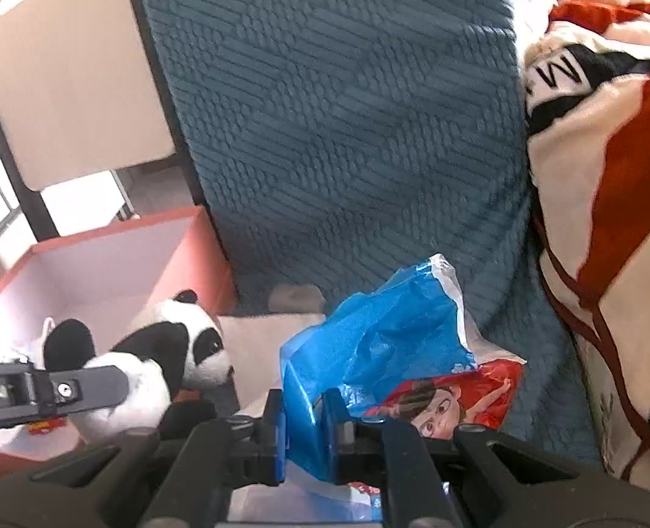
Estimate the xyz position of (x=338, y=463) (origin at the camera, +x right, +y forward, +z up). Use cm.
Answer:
(0.3, 9.1, -4.3)

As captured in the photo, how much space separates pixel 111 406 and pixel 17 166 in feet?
1.86

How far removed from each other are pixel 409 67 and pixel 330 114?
0.09m

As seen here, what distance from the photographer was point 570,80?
36.1 centimetres

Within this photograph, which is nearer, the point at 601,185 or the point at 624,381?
the point at 624,381

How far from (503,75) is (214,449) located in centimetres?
42.2

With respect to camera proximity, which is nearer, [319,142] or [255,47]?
[255,47]

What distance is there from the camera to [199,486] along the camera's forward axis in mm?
63

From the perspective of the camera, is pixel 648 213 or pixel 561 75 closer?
pixel 648 213

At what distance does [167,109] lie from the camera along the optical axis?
0.46 m

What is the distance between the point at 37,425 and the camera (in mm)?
396

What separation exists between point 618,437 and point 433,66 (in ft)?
1.18

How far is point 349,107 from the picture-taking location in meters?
0.42

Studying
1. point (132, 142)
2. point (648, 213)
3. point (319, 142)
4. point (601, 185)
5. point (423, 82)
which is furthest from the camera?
point (132, 142)

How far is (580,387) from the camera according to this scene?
341 millimetres

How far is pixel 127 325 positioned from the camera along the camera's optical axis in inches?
21.52

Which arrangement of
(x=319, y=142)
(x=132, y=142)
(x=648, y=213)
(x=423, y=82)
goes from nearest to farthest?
(x=648, y=213) < (x=423, y=82) < (x=319, y=142) < (x=132, y=142)

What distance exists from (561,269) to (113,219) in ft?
3.39

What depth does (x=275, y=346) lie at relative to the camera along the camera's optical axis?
442mm

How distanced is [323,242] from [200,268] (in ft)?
0.46

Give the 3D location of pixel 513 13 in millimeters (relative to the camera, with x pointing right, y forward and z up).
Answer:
(180, 349, 237)

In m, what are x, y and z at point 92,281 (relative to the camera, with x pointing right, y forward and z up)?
(-0.336, 0.589, -0.023)

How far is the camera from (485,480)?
66 mm
